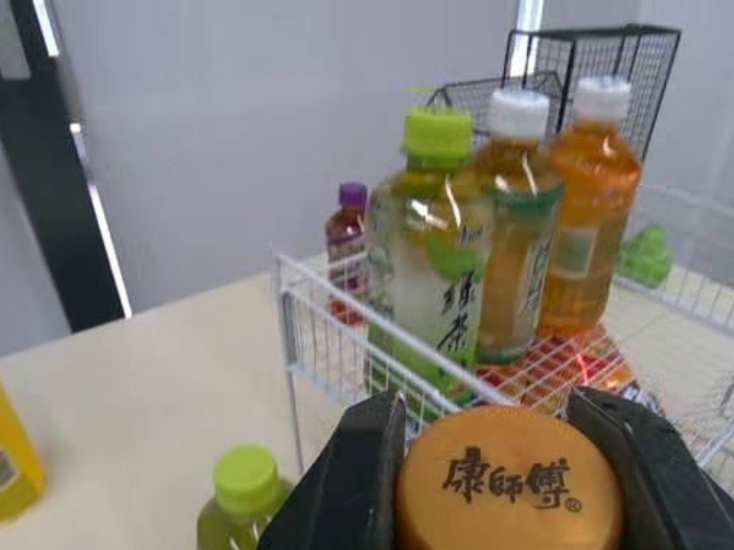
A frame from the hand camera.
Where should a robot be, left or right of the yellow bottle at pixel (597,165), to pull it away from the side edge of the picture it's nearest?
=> left
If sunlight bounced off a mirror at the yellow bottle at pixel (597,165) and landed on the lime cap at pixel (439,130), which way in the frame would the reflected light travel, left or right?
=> left
